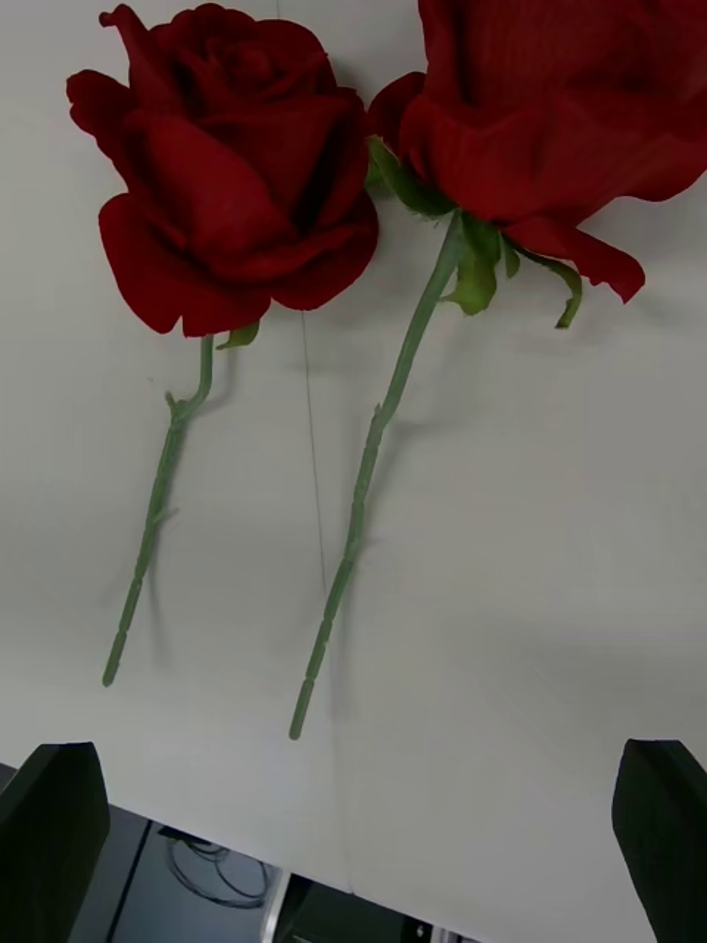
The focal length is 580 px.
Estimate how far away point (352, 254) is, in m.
0.187
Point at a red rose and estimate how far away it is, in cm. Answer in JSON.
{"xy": [236, 165], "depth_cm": 13.8}
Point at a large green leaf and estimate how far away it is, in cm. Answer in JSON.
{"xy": [394, 174], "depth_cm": 13.1}
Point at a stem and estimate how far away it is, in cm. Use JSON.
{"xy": [452, 246], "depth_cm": 15.3}
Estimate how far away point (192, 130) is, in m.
0.136
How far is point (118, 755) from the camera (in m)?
0.408
